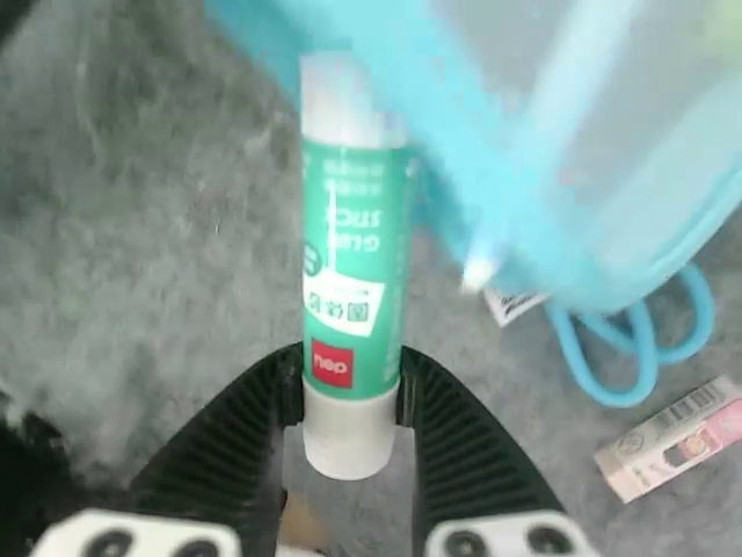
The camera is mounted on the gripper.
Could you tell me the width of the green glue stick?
~2.1 cm
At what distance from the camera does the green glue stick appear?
~10.2 cm
